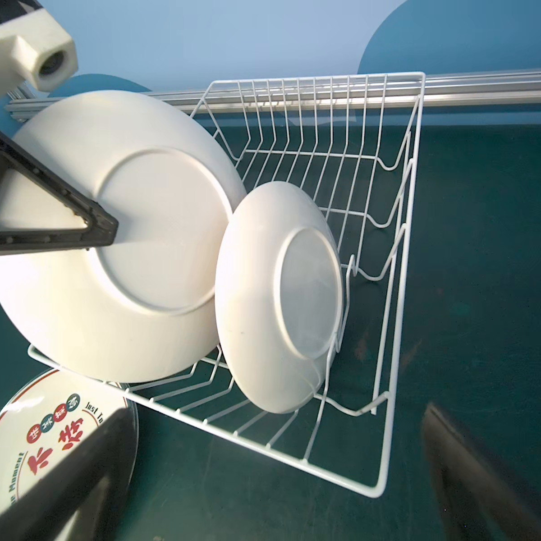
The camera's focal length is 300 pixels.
1. how much to nudge the hand left or right for the smaller white plate @ (277, 300)
Reply in plain English.
Roughly 0.6 cm to the right for the smaller white plate @ (277, 300).
2. tcp to the large white plate @ (126, 262) along the approach axis, how far
Reply in plain English.
Approximately 10.7 cm.
3. Is the large white plate @ (126, 262) on the gripper's right or left side? Reply in plain English.
I'm going with left.
4. How far must the end effector move forward until its tips are level with the smaller white plate @ (277, 300)? Reply in plain English.
Estimated 13.6 cm.
